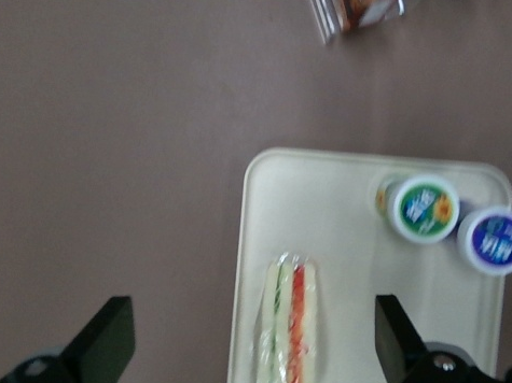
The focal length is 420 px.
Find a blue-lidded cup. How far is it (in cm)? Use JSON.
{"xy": [494, 240], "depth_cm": 33.8}
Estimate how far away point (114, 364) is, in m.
0.123
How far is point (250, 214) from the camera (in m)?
0.424
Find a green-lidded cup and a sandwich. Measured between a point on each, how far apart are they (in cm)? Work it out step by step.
Green-lidded cup: at (426, 210), depth ≈ 33.9 cm
Sandwich: at (290, 335), depth ≈ 37.1 cm
Offset in the image plane ≈ 16.0 cm
Depth offset = 37.1 - 33.9 = 3.2 cm
Straight-line distance = √(offset in the image plane² + depth offset²) = √(16.0² + 3.2²) = 16.3 cm
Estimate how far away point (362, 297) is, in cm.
42.6
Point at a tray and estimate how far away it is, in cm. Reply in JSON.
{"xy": [333, 195], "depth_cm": 42.3}
